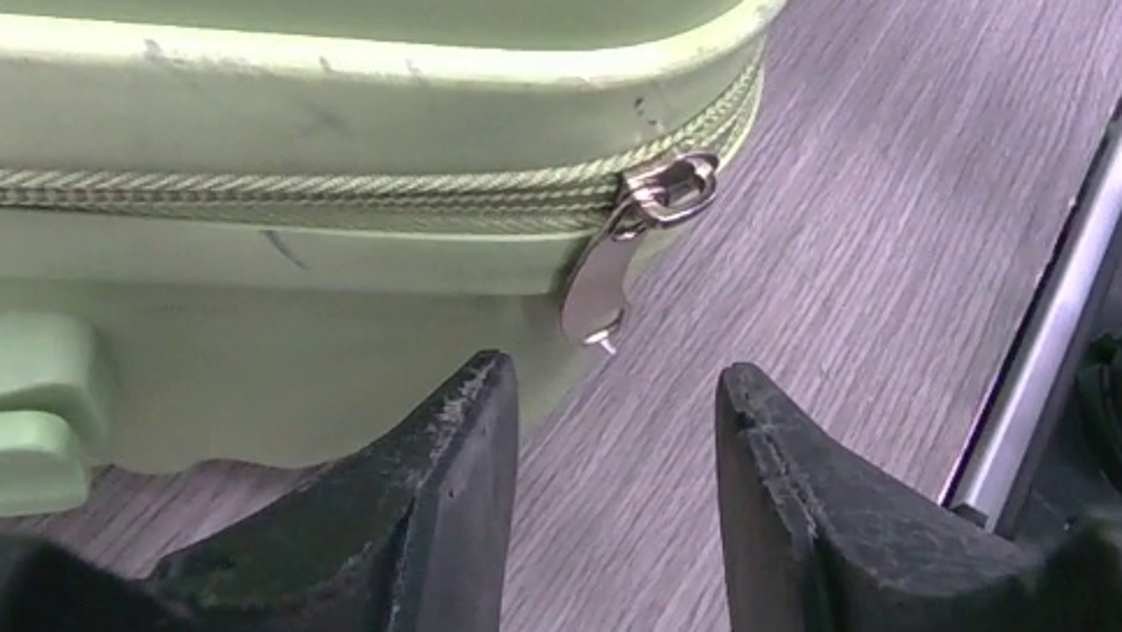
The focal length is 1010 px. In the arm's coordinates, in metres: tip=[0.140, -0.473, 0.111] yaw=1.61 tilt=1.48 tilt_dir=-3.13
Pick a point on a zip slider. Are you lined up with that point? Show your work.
Zip slider: at (670, 189)
Going straight down, the gripper lands at: (614, 384)
Error right in the picture ≈ -0.006 m, after correcting for the viewing angle (in raw pixels, the point is right of the landing spot)
Error up in the picture ≈ 0.002 m
Picture right, in the arm's axes = (cos(yaw), sin(yaw)) = (cos(1.61), sin(1.61)) = (-0.039, 0.999)
Picture up, in the arm's axes = (-sin(yaw), cos(yaw)) = (-0.999, -0.039)
Move = error right × picture right + error up × picture up = -0.006 × (-0.039, 0.999) + 0.002 × (-0.999, -0.039) = (-0.002, -0.006) m
New position = tip + move = (0.140, -0.473) + (-0.002, -0.006) = (0.138, -0.479) m
Length of the move = √((-0.002)² + (-0.006)²) = 0.006 m
Lined up (within 0.02 m)? 0.006 < 0.02, so yes
